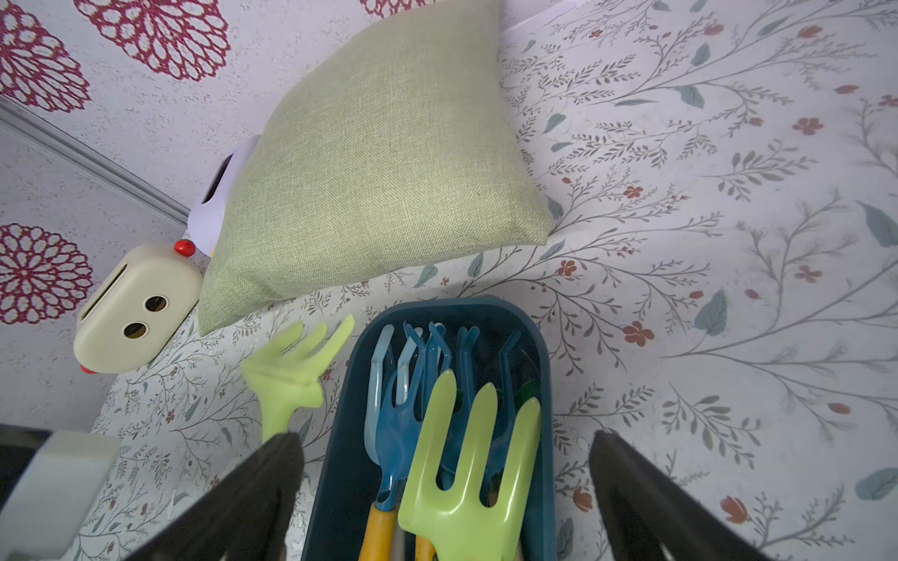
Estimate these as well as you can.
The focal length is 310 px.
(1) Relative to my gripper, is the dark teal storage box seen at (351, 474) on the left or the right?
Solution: Left, that's it.
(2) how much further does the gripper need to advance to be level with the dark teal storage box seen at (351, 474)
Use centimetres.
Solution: Roughly 9.1 cm.
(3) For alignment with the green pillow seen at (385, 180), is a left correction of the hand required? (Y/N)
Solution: Y
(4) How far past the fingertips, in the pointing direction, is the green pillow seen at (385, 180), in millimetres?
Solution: Still 217 mm.
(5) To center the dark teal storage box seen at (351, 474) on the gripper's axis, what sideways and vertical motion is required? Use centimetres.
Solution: Go 7.5 cm to the left and 15.1 cm down.
